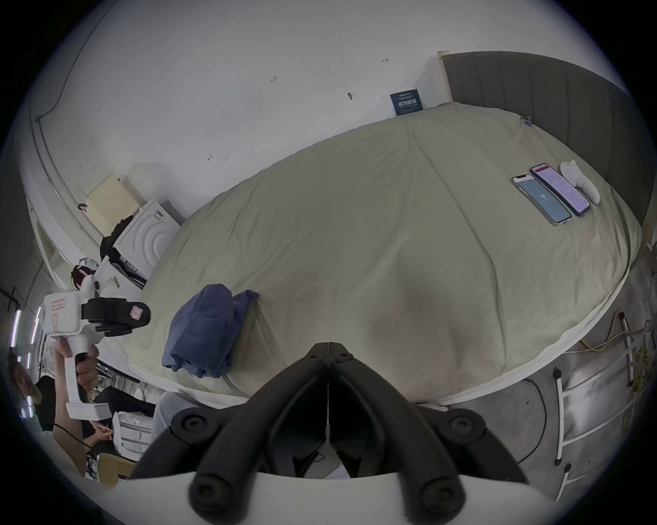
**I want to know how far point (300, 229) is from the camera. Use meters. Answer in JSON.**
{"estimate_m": 0.422}

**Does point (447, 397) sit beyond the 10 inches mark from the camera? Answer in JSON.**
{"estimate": false}

